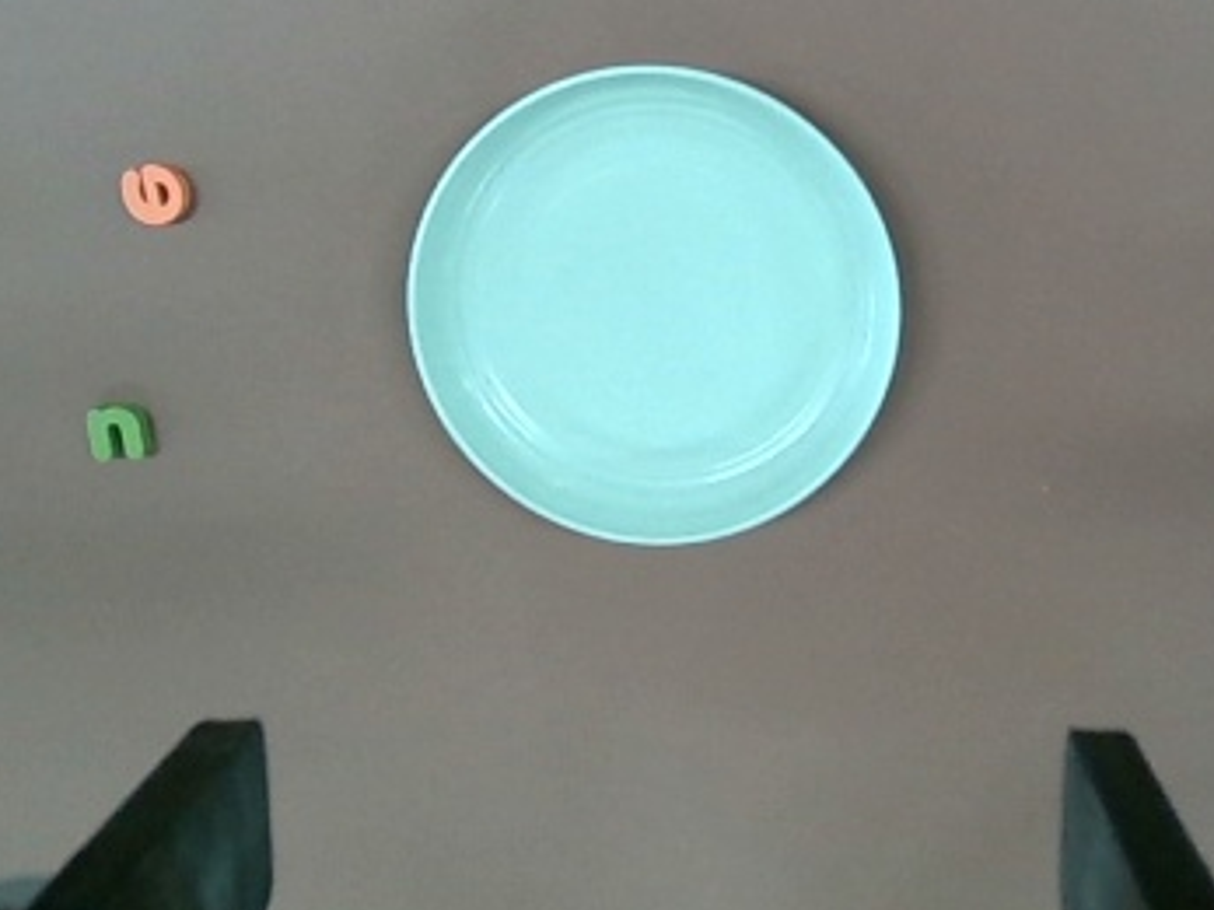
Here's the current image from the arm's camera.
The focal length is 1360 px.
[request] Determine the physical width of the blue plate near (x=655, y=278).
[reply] 19.8 cm
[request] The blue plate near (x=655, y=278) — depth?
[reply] 55.9 cm
